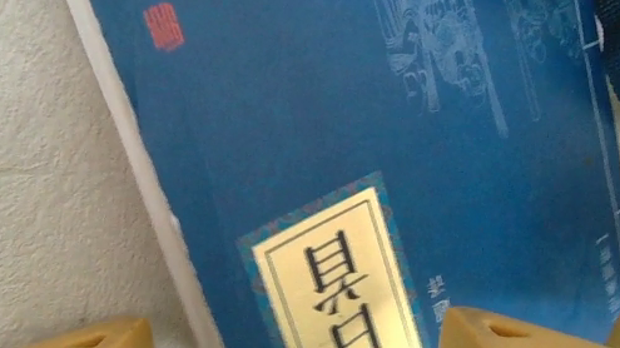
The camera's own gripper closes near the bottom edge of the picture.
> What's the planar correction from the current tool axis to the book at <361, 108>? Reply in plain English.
The sideways and vertical offset from the gripper's axis to the book at <361, 108> is 0.013 m to the right and 0.036 m up.
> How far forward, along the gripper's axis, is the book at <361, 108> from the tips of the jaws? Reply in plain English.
Looking down the gripper's axis, the fingertips are behind the book at <361, 108> by 0.029 m.
